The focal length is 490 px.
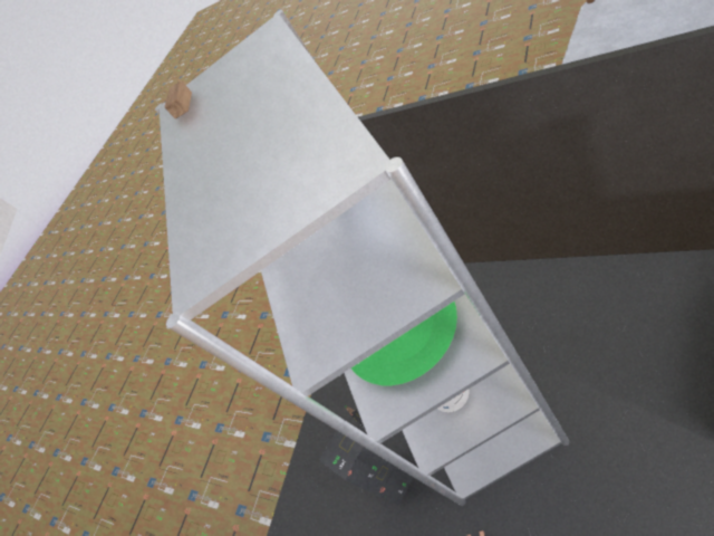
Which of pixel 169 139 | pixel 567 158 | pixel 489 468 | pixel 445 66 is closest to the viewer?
pixel 169 139

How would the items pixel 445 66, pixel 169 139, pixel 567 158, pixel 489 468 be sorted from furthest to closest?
pixel 445 66 > pixel 567 158 > pixel 489 468 > pixel 169 139

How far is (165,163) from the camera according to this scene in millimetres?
542

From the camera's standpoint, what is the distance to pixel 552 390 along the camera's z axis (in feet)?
2.828

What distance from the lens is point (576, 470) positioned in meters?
0.777

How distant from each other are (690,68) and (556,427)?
750mm

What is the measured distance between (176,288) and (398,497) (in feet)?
2.174

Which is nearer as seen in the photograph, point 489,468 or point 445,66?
point 489,468

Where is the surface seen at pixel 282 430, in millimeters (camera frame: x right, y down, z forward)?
(-286, 625, 1872)

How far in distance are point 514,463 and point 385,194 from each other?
0.529 meters

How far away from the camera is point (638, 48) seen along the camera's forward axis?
0.949 meters

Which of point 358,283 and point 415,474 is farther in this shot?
point 415,474

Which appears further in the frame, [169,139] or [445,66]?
[445,66]

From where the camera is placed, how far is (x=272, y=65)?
0.547 meters

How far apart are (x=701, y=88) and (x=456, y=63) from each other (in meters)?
1.846

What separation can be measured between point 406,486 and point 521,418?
0.996 feet

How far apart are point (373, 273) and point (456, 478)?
0.510 metres

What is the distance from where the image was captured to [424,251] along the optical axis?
50.7cm

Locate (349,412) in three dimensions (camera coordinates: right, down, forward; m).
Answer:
(-0.015, 0.305, 1.026)

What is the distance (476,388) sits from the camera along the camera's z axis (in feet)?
2.453

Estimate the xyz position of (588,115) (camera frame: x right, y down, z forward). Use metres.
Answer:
(0.523, -0.344, 1.098)

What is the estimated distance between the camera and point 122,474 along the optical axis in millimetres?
2169

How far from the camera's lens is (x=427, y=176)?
1.412m
